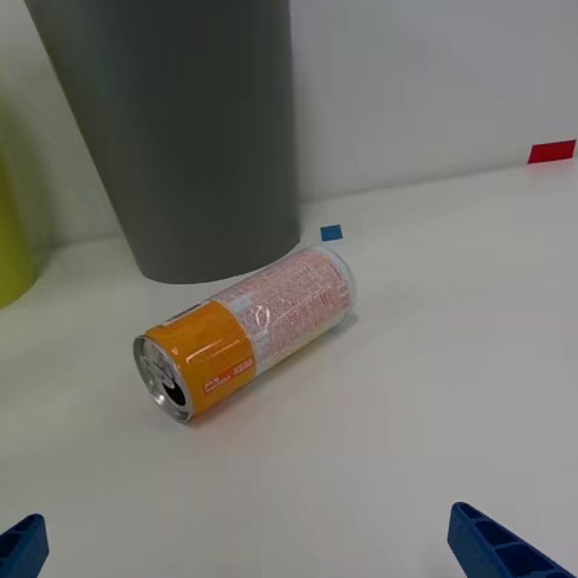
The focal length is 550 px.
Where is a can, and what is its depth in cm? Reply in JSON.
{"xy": [189, 363], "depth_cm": 27.1}
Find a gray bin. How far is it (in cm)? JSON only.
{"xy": [182, 83], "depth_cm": 36.6}
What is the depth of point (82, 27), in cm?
34.9
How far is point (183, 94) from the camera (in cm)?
37.0
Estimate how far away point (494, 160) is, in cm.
56.9
